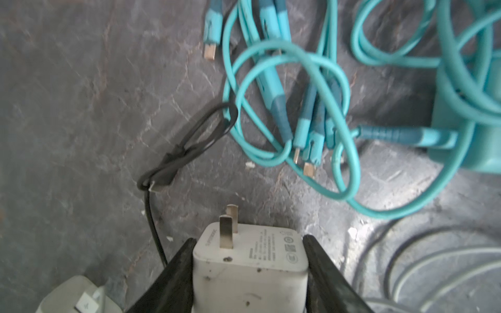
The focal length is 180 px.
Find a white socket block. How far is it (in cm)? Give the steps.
Position in the image: (253, 277)
Endpoints: (193, 267), (307, 268)
Size in the image = √((307 - 193)² + (268 - 267)²) = 114 px
Physical size ≈ 4.5 cm
Depth = focal length × physical size / size in the image = 180 × 4.5 / 114 = 7.1 cm
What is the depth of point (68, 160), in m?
0.122
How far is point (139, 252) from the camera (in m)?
0.122
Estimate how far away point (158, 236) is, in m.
0.118
